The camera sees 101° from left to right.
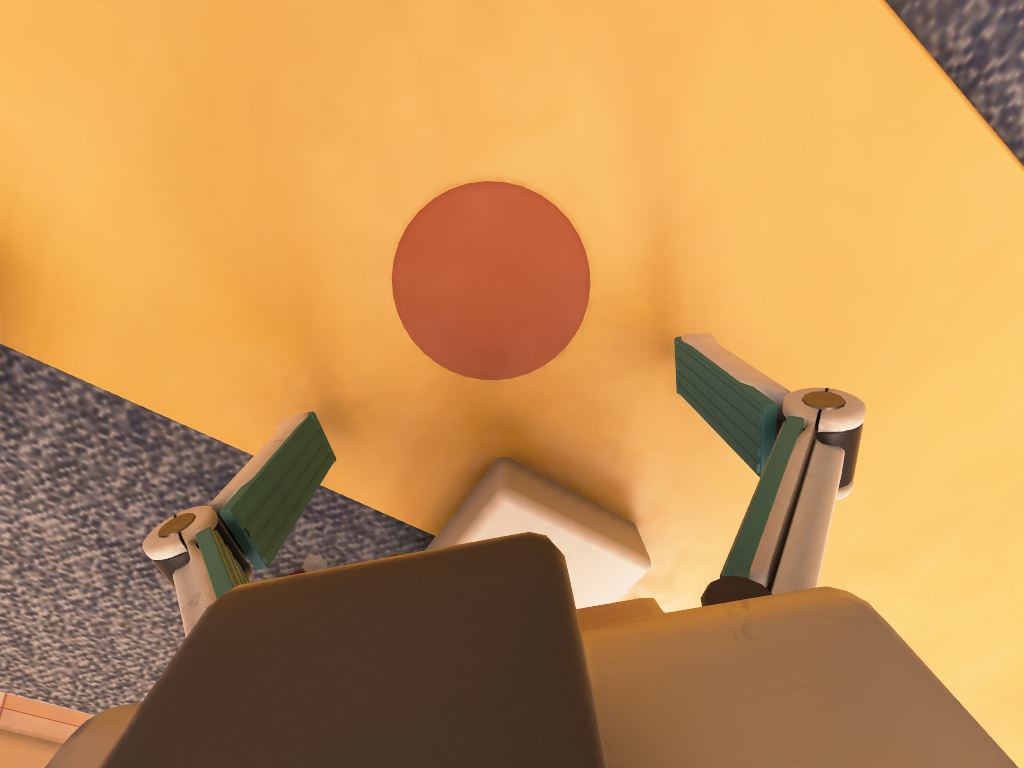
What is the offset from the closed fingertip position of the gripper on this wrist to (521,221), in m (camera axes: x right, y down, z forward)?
(0.010, -0.068, -0.013)

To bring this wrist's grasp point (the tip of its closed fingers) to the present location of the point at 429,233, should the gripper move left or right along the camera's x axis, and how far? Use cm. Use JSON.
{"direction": "left", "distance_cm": 2.5}

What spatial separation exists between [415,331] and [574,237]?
0.244ft

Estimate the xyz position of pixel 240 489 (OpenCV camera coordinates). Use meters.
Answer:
(-0.082, 0.032, 0.127)

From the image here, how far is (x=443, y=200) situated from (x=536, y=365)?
0.248 ft

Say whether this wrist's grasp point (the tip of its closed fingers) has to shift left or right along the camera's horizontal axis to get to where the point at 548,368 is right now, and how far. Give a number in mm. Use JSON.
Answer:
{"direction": "right", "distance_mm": 22}

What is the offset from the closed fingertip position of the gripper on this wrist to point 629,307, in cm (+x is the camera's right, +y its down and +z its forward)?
(5.5, -3.9, 0.5)

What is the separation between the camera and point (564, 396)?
19.4 centimetres

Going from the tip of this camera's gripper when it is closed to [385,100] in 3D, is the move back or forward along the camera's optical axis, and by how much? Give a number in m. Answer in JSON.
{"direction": "back", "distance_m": 0.029}

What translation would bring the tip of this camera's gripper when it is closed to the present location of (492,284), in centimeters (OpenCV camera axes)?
(-0.2, -4.6, -0.3)

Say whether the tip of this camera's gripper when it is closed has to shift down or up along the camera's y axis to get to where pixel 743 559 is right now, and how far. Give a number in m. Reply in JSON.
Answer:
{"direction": "down", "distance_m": 0.023}

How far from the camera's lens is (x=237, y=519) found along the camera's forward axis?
0.395 feet

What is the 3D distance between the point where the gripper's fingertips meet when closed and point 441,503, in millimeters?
77

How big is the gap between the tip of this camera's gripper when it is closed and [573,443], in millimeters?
54

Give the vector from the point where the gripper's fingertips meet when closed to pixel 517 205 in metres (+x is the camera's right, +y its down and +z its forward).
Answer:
(0.008, -0.073, -0.015)

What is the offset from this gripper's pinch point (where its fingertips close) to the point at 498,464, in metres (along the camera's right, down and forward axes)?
(0.000, 0.032, 0.030)

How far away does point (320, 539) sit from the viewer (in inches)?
9.23

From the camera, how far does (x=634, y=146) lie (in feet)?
0.500

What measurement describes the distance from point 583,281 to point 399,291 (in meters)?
0.074

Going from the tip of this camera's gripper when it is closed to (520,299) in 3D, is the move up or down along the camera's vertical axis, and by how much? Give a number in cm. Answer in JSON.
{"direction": "up", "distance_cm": 4.1}
